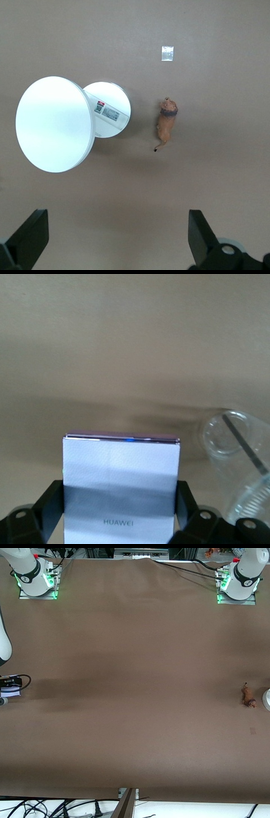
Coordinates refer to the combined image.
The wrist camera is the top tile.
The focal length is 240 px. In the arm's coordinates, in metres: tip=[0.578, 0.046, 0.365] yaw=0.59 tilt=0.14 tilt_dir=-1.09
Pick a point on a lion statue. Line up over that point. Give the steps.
Lion statue: pixel (166, 122)
Where the gripper would land: (132, 114)
Offset right in the picture ≈ 0.069 m
Offset up in the picture ≈ -0.007 m
Picture right, in the arm's axes = (cos(yaw), sin(yaw)) = (cos(0.59), sin(0.59)) = (0.831, 0.556)
Picture up, in the arm's axes = (-sin(yaw), cos(yaw)) = (-0.556, 0.831)
Move = offset right · picture right + offset up · picture up = 0.069 · (0.831, 0.556) + (-0.007) · (-0.556, 0.831) = (0.061, 0.033) m
Goal = tip + move = (0.578, 0.046) + (0.061, 0.033) = (0.639, 0.079) m
Length of the move = √(0.061² + 0.033²) = 0.069 m
Lined up already (within 0.02 m)? 0.069 ≥ 0.02, so no
